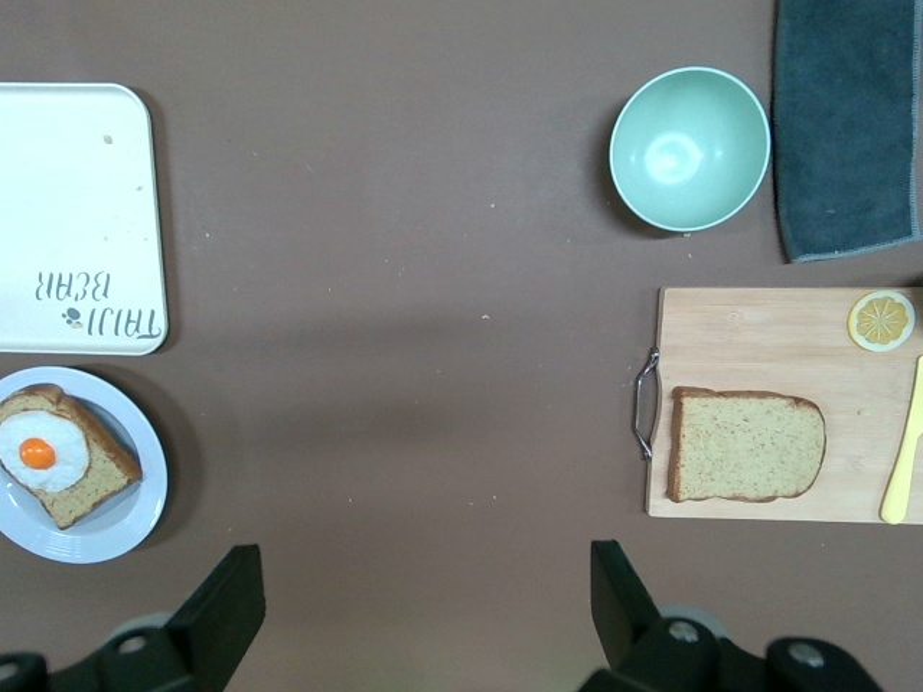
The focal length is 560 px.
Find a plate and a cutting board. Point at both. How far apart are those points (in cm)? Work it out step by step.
Plate: at (81, 258), depth ≈ 56.7 cm
Cutting board: at (773, 339), depth ≈ 53.7 cm
Gap across the image ≈ 69.7 cm
Depth gap = 56.7 - 53.7 = 3.0 cm
Total distance = sqrt(gap across the image^2 + depth gap^2) = sqrt(69.7^2 + 3.0^2) = 69.8 cm
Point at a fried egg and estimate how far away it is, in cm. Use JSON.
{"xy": [43, 447], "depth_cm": 56.0}
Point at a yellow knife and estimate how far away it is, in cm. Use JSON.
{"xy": [896, 500], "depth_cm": 55.5}
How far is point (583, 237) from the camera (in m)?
0.536
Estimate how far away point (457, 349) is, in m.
0.564
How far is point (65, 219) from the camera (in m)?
0.560
